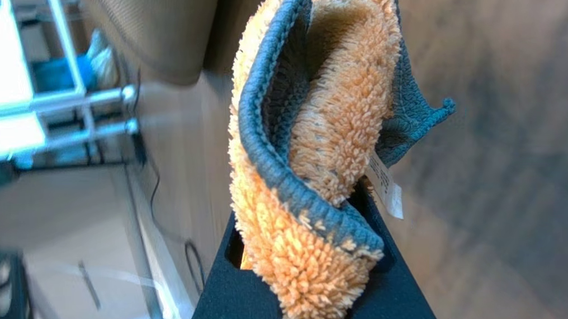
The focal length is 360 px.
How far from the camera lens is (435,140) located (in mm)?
241

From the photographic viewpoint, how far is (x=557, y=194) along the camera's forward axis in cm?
18.6

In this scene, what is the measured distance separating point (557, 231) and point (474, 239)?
50mm

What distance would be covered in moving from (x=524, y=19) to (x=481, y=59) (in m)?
0.027

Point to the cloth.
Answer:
(302, 191)

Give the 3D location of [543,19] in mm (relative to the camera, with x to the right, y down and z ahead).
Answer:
(120, -65, 173)

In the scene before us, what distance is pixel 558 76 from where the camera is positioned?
0.173 metres

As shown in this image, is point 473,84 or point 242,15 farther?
point 242,15

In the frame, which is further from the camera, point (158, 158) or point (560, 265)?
point (158, 158)

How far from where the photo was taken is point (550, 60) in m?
0.174

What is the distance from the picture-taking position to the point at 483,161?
21.6cm

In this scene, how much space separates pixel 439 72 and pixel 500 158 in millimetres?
62

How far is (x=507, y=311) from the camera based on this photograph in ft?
0.743

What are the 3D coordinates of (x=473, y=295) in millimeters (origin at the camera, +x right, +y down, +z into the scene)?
(129, 93, 246)

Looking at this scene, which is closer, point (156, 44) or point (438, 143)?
point (438, 143)

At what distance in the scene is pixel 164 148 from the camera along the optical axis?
0.977 meters

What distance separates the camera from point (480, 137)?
21.4 cm

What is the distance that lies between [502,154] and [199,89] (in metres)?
0.498
